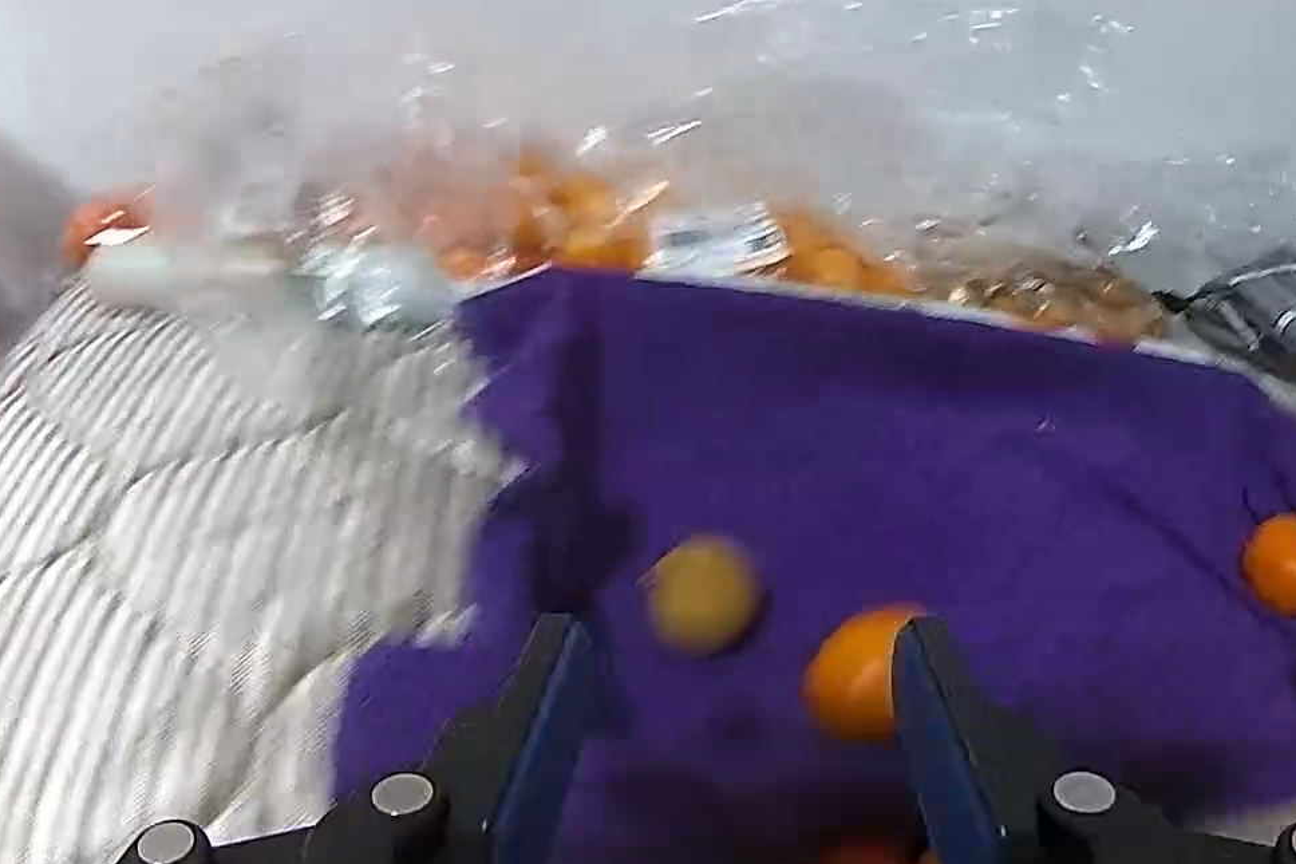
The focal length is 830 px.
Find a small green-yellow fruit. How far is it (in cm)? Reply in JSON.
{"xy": [706, 594], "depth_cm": 19.7}
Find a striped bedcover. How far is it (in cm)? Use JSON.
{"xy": [111, 618], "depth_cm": 17.4}
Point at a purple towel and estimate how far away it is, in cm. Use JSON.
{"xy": [1063, 497], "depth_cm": 29.5}
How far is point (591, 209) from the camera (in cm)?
35.6
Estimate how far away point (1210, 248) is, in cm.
41.7
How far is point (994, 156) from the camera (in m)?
0.398
